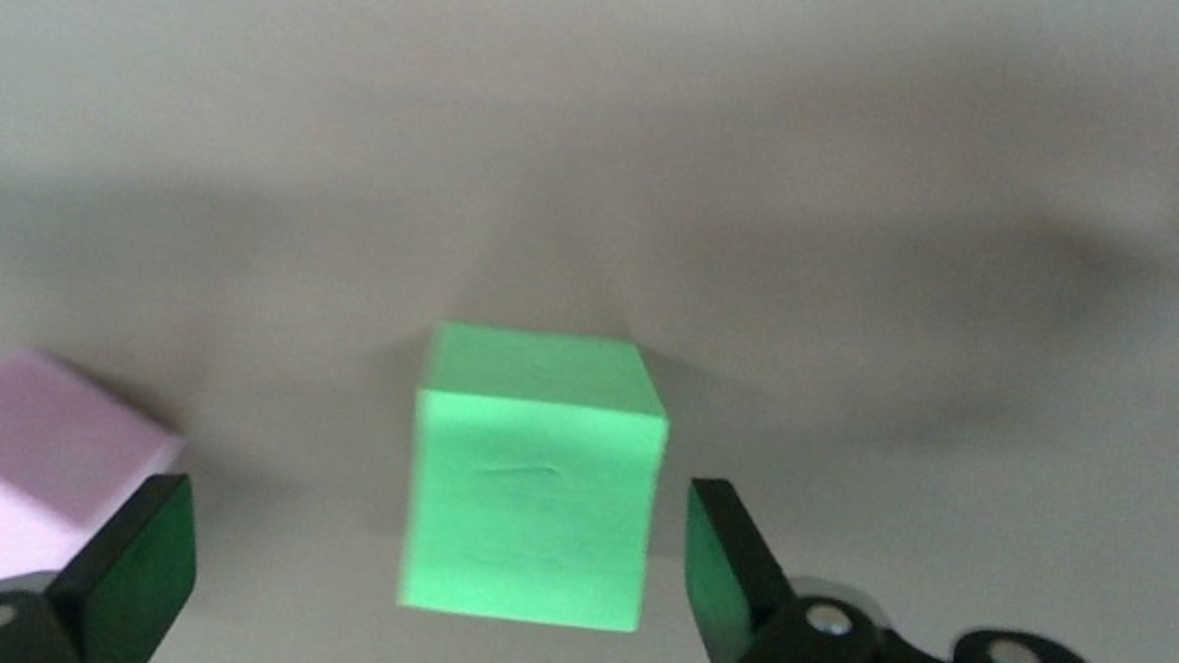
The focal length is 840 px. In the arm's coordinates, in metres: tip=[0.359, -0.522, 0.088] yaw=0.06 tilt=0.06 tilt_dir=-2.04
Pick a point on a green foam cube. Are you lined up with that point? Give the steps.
Green foam cube: at (538, 475)
Spot straight below the gripper: (456, 432)
Error right in the picture ≈ 0.020 m
Error up in the picture ≈ -0.011 m
Picture right, in the arm's axes = (cos(yaw), sin(yaw)) = (cos(0.06), sin(0.06)) = (0.998, 0.060)
Picture up, in the arm's axes = (-sin(yaw), cos(yaw)) = (-0.060, 0.998)
Move = error right * picture right + error up * picture up = 0.020 * (0.998, 0.060) + (-0.011) * (-0.060, 0.998) = (0.021, -0.010) m
Target = tip + move = (0.359, -0.522) + (0.021, -0.010) = (0.380, -0.532) m
Length of the move = sqrt(0.021^2 + (-0.010)^2) = 0.023 m
Lined up (within 0.02 m)? 0.023 >= 0.02, so no
